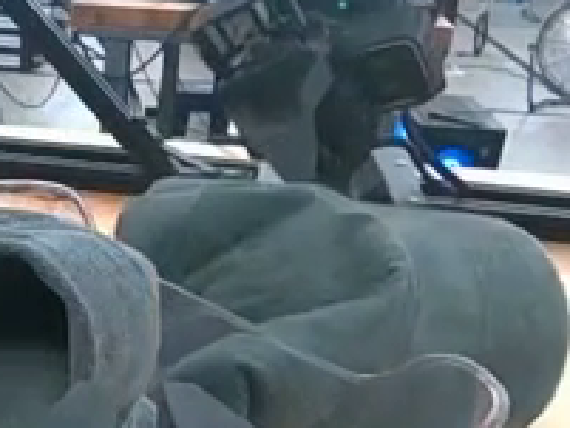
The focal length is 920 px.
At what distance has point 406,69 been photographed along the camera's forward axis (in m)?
0.558

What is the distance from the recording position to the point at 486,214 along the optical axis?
832 mm

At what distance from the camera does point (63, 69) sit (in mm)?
777

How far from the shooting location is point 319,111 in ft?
1.810

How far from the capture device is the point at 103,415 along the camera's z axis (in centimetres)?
9.2

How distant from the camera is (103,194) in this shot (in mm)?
820

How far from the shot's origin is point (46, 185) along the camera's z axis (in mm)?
752

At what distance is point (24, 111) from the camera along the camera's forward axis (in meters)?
0.927
